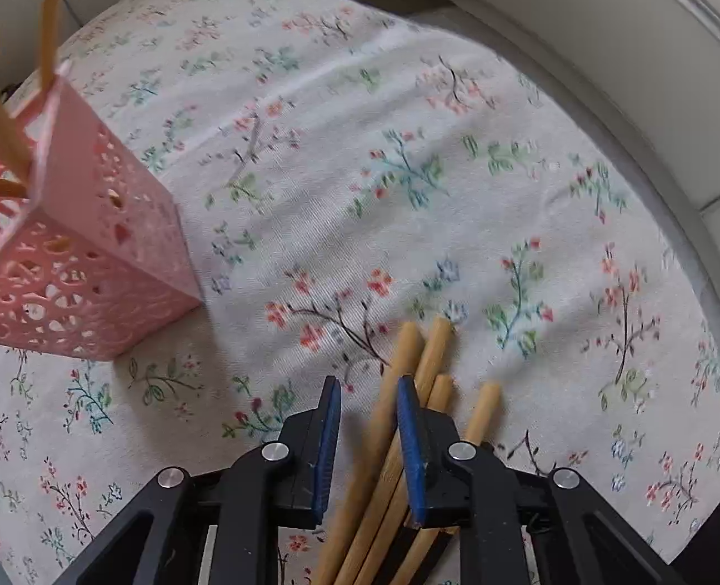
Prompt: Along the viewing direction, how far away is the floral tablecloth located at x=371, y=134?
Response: 16.2 cm

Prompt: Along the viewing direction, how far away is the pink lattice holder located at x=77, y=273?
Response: 7.6 cm

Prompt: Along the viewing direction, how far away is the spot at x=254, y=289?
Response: 14.5 cm

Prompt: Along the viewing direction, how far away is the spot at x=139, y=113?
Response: 18.1 cm

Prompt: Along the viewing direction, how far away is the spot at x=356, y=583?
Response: 10.6 cm

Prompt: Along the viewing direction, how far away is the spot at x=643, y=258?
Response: 13.8 cm

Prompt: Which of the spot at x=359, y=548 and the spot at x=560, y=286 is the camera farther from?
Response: The spot at x=560, y=286

